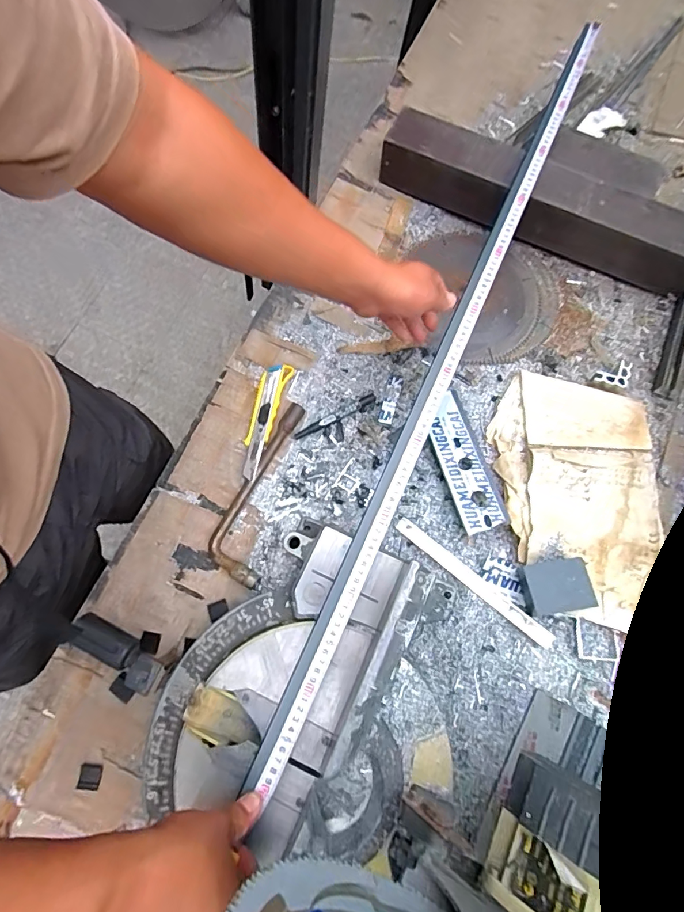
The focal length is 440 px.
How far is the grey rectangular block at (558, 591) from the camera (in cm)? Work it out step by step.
Edges: (523, 594), (589, 578)
Physical span parallel to the image plane: about 8.5 cm
Apparent span = sqrt((589 - 523)^2 + (594 - 578)^2) = 68 px
Distance from the camera = focal length * physical span / apparent span = 440 * 8.5 / 68 = 55.0 cm
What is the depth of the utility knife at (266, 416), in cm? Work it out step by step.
Edges: (287, 365), (243, 478)
Physical span parallel to the image plane: about 17.8 cm
Apparent span = sqrt((287 - 243)^2 + (478 - 365)^2) = 121 px
Distance from the camera = focal length * physical span / apparent span = 440 * 17.8 / 121 = 64.7 cm
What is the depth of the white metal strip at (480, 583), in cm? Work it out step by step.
Edges: (398, 521), (552, 645)
Physical span parallel to the image plane: about 26.3 cm
Apparent span = sqrt((552 - 398)^2 + (645 - 521)^2) = 198 px
Distance from the camera = focal length * physical span / apparent span = 440 * 26.3 / 198 = 58.4 cm
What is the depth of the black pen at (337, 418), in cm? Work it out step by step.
Edges: (295, 440), (376, 397)
Physical span parallel to the image plane: about 13.4 cm
Apparent span = sqrt((376 - 295)^2 + (440 - 397)^2) = 92 px
Distance from the camera = focal length * physical span / apparent span = 440 * 13.4 / 92 = 64.1 cm
